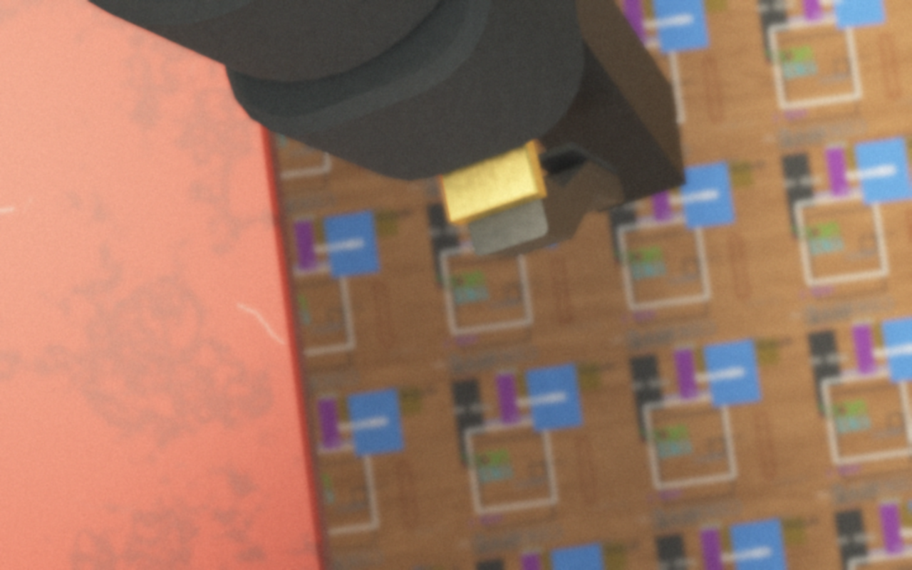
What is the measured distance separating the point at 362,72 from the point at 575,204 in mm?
86

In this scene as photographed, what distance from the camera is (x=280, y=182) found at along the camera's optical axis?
1.703ft

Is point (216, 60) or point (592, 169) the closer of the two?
point (216, 60)

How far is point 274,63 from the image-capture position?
27.0 centimetres

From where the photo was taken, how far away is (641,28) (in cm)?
133.1

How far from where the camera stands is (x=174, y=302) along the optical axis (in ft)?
1.627

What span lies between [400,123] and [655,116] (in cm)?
14.2

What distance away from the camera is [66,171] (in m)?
0.498

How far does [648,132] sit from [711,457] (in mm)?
939

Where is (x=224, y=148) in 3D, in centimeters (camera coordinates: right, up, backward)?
(-7.4, 4.4, -49.8)

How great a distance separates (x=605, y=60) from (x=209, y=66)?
163 millimetres

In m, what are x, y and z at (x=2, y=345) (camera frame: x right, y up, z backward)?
(-0.144, -0.019, -0.495)

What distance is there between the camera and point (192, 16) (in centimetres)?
24.6

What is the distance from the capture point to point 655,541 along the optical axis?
4.293 feet

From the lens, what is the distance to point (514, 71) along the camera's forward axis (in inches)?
11.39

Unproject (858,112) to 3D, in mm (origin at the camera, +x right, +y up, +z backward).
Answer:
(343, 147, -1327)

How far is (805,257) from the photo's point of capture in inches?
51.98

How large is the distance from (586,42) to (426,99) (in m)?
0.105

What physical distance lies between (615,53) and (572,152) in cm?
4.2

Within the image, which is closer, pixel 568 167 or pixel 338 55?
pixel 338 55

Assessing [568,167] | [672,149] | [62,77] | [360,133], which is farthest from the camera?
[62,77]

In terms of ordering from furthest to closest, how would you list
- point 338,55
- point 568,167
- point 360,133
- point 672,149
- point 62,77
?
point 62,77
point 672,149
point 568,167
point 360,133
point 338,55

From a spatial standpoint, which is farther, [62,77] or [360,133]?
[62,77]
